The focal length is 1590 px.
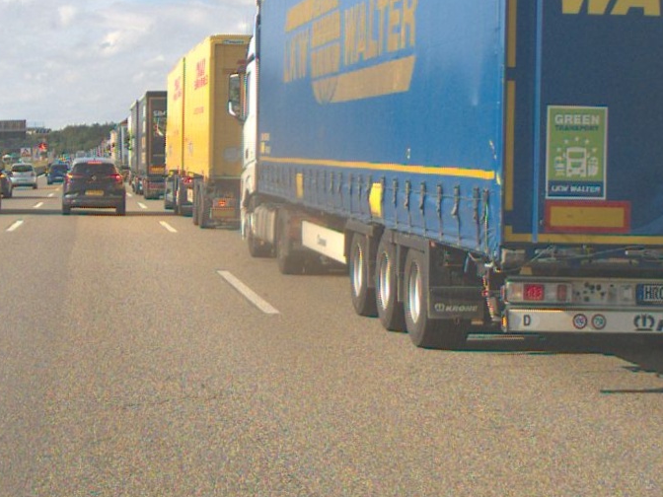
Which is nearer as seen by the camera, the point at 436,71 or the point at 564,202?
the point at 564,202

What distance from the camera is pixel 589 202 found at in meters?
10.7

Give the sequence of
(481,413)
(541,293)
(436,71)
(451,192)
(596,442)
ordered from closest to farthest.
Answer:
(596,442), (481,413), (541,293), (451,192), (436,71)

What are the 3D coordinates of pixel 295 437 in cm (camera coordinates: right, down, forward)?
(-21, 101, 909)

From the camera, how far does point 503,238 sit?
35.1 ft

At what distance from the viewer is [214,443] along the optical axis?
349 inches

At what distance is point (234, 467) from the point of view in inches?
316

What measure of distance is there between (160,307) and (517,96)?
728 centimetres

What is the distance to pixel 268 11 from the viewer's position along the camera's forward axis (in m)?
23.7

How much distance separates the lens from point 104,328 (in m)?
14.4

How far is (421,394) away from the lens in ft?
35.0

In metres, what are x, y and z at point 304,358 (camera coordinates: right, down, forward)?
(-0.22, 0.82, 12.64)

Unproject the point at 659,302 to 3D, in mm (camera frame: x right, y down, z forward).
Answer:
(2142, 328, 10955)

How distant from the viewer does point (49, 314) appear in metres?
15.7

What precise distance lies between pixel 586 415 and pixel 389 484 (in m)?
2.81

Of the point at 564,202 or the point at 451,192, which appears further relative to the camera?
the point at 451,192

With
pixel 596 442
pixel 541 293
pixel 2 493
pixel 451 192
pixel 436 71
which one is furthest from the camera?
pixel 436 71

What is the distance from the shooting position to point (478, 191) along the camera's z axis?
11.1m

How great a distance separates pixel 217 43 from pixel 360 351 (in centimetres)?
2113

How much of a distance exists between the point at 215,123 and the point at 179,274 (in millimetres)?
12152

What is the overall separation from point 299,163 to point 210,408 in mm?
10258

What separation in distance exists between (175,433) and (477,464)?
68.0 inches
